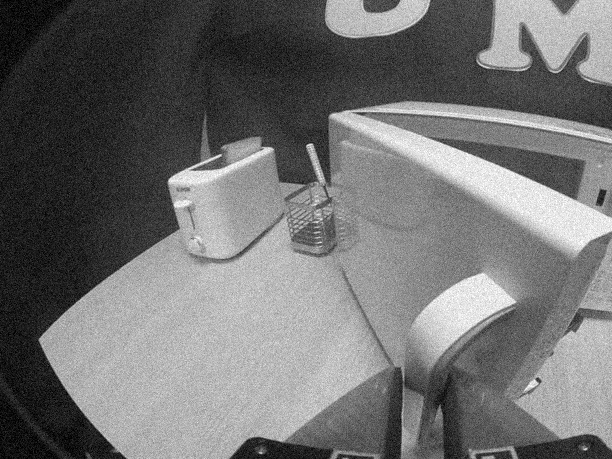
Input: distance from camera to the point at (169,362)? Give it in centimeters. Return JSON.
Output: {"value_cm": 36}
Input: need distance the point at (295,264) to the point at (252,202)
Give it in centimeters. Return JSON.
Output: {"value_cm": 16}
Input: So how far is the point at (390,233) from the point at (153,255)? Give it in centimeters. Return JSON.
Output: {"value_cm": 58}
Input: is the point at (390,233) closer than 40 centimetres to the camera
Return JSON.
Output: {"value": true}
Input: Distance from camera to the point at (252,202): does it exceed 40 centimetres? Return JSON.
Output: {"value": true}
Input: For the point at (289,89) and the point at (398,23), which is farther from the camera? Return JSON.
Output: {"value": "point at (289,89)"}
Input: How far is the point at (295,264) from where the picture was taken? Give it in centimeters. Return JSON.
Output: {"value_cm": 49}
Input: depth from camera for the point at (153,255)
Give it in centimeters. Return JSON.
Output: {"value_cm": 63}
